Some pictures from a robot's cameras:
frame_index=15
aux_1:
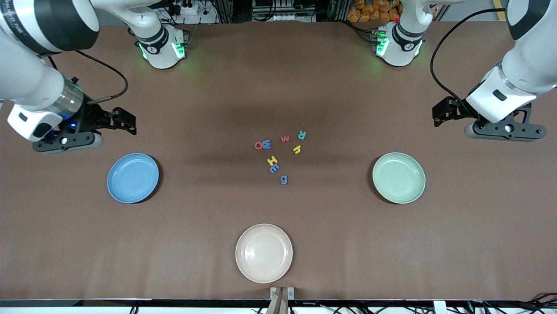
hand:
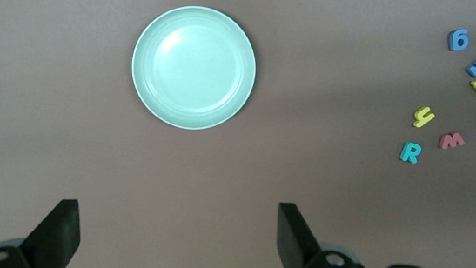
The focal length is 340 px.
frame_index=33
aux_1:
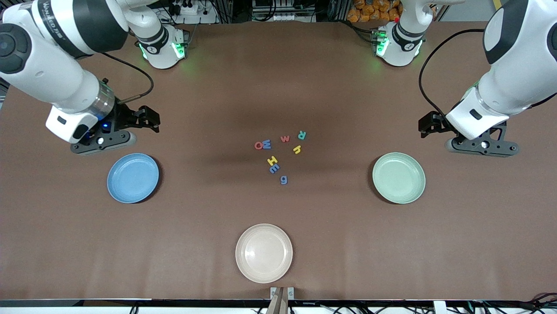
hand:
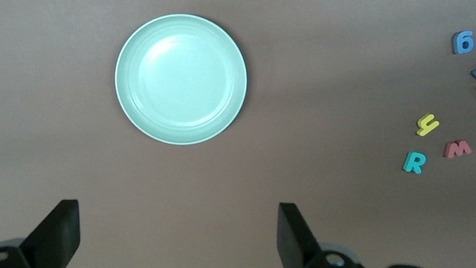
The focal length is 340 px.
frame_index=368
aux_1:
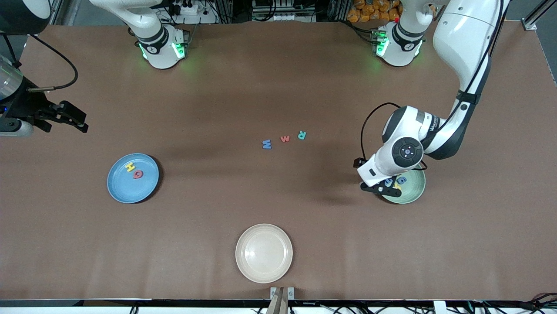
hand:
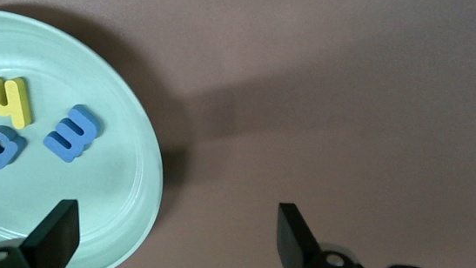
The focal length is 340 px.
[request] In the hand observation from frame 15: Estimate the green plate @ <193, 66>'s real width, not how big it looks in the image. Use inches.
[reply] 7.9 inches.
